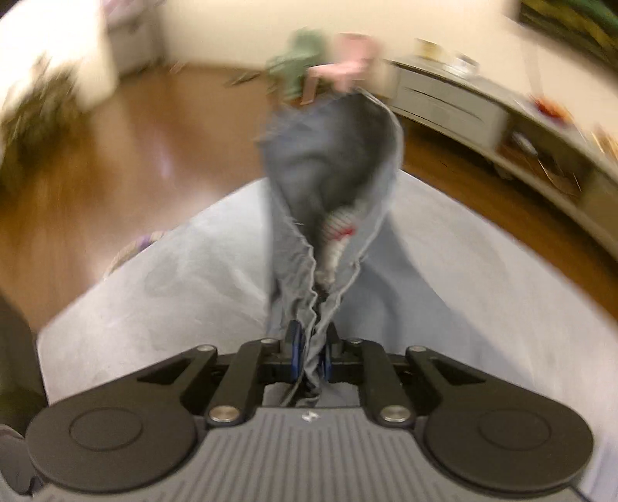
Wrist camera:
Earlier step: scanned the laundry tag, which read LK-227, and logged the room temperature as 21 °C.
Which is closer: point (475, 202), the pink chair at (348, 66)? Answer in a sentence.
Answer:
In this photo, of point (475, 202) and the pink chair at (348, 66), the one closer to the camera is point (475, 202).
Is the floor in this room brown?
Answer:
Yes, it is brown.
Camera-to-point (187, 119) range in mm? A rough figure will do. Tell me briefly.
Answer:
The image puts point (187, 119) at a depth of 1791mm.
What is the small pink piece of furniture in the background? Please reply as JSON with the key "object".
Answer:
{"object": "chair"}
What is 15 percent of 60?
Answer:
It's 9.
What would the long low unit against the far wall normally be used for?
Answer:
It is normally used for storing things and setting items on top.
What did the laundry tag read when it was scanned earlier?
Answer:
LK-227
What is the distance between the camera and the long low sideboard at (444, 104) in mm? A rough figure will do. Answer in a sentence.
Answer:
The range from the camera to the long low sideboard at (444, 104) is 1180mm.
